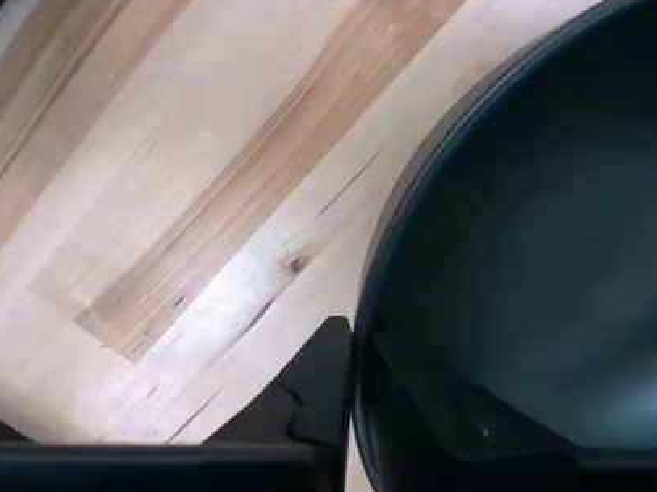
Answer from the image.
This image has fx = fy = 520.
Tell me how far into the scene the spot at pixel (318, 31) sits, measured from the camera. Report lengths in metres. 0.151 metres.
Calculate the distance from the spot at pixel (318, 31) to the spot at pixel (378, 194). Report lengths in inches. 2.0 inches.
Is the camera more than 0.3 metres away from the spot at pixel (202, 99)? No.
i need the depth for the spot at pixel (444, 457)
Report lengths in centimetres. 6.0 centimetres.
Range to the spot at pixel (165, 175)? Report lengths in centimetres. 16.2 centimetres.
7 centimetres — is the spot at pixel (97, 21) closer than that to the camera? No.
